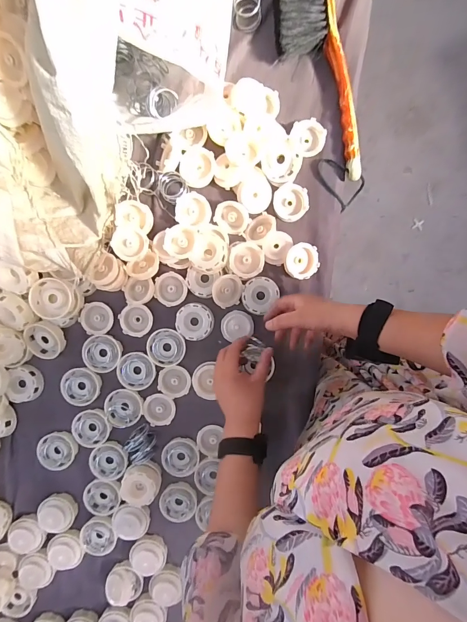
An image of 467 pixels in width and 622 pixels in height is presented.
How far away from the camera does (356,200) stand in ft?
3.410

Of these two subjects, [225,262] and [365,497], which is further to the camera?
[225,262]

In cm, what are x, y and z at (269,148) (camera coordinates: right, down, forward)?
(5.3, -23.7, 49.0)

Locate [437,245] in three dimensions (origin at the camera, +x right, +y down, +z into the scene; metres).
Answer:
(0.628, -0.199, 0.998)

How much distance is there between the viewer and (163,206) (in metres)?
0.514

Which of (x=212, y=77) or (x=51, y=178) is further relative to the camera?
(x=51, y=178)

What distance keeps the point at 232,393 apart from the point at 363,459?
0.704 ft

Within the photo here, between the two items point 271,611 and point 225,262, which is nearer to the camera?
point 271,611

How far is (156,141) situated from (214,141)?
3.80 inches

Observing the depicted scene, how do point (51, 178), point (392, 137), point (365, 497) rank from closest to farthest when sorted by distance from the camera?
point (365, 497) → point (51, 178) → point (392, 137)

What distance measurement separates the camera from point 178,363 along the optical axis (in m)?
0.524

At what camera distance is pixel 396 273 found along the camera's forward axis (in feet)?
3.384

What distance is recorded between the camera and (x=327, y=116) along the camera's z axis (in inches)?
19.60

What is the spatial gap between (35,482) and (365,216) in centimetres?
107.8

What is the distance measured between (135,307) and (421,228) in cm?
91.4

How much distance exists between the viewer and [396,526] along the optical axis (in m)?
0.188

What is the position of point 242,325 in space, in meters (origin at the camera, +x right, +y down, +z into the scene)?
(0.015, 0.025, 0.514)

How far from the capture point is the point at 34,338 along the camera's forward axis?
1.732ft

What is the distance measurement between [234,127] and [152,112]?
4.61 inches

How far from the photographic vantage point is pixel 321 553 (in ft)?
0.715

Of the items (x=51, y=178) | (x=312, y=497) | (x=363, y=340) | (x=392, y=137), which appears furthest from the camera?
(x=392, y=137)

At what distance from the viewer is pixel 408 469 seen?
7.94 inches

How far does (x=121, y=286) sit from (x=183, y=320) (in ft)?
0.358
